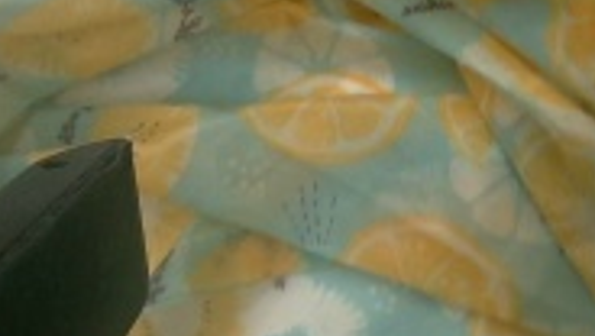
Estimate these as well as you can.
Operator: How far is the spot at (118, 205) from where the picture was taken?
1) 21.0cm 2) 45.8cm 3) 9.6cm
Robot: 3
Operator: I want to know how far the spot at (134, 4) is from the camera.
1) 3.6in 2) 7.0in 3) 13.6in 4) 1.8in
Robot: 2
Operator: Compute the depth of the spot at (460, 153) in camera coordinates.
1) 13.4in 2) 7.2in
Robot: 2
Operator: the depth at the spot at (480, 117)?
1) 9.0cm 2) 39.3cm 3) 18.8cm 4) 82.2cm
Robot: 3
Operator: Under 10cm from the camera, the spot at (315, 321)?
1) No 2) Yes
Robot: 1
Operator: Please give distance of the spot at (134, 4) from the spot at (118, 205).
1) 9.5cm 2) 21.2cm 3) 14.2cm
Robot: 1
